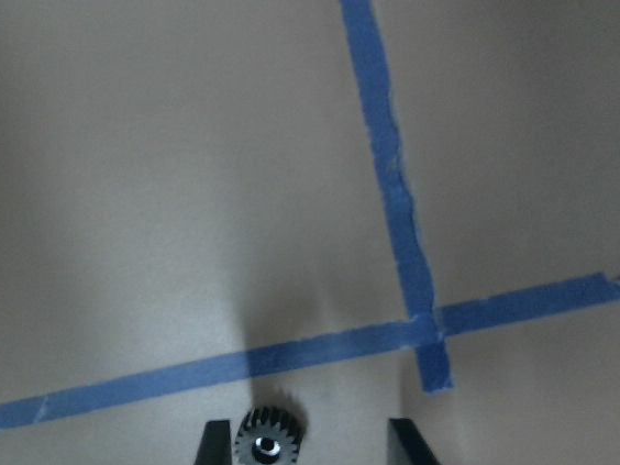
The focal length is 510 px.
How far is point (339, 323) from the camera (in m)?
0.17
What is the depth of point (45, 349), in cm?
18.5
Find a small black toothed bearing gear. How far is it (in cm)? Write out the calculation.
Pixel: (269, 436)
Edge pixels: (238, 433), (298, 450)
Size in pixels = √((298 − 238)² + (450 − 433)²) = 62 px
Actual size ≈ 2.1 cm
Depth = focal length × actual size / size in pixels = 510 × 2.1 / 62 = 17.3 cm
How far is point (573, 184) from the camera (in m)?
0.15
